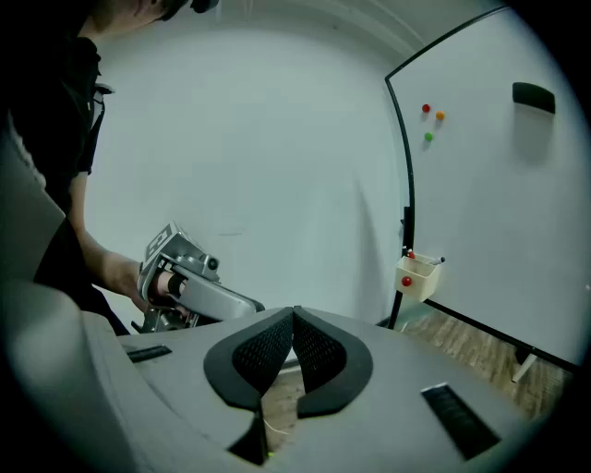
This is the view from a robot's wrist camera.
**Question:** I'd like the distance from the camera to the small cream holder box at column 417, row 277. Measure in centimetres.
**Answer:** Roughly 30.5 centimetres from the viewpoint.

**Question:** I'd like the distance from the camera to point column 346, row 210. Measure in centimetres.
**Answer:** Roughly 82.2 centimetres from the viewpoint.

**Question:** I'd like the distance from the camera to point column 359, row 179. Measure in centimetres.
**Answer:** Roughly 83.2 centimetres from the viewpoint.

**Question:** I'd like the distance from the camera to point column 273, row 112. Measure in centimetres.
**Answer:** Roughly 61.3 centimetres from the viewpoint.

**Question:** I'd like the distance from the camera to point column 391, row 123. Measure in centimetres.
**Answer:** Roughly 90.3 centimetres from the viewpoint.

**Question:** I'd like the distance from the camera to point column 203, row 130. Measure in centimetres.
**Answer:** Roughly 51.7 centimetres from the viewpoint.

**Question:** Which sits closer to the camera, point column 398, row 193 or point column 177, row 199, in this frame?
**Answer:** The nearer one is point column 177, row 199.

